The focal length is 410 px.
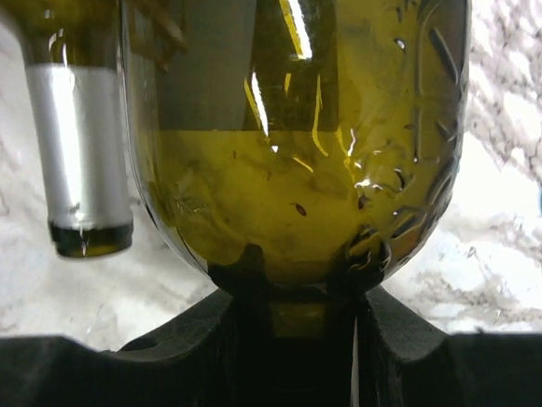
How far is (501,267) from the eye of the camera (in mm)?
286

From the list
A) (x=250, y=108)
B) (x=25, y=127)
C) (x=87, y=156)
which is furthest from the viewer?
(x=25, y=127)

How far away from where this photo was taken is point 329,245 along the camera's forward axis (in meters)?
0.08

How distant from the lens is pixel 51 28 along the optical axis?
14.6 centimetres

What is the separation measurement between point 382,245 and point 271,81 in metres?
0.04

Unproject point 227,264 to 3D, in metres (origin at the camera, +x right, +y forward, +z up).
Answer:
(-0.009, 0.089, -0.013)

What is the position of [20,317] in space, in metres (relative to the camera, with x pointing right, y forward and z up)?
(-0.140, 0.246, -0.065)

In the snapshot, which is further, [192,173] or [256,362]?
[256,362]

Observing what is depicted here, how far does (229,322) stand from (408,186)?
0.05 metres

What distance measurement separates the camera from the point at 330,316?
0.321ft

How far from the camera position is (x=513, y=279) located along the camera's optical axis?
11.39 inches

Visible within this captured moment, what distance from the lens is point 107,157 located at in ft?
0.52

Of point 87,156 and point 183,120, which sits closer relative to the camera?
point 183,120

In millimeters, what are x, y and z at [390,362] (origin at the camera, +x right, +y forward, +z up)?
(18, 59, -24)

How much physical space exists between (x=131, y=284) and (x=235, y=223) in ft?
0.62

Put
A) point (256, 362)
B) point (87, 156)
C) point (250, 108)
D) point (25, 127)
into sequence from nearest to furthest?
point (250, 108)
point (256, 362)
point (87, 156)
point (25, 127)

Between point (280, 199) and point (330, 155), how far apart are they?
13mm

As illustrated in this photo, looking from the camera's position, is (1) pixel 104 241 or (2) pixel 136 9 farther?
(1) pixel 104 241

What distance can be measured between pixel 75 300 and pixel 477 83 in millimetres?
290

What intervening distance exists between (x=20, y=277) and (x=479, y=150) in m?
0.30

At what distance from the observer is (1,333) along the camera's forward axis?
0.24 meters

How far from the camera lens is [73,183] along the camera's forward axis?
0.503 ft

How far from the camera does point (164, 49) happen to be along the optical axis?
8.1cm
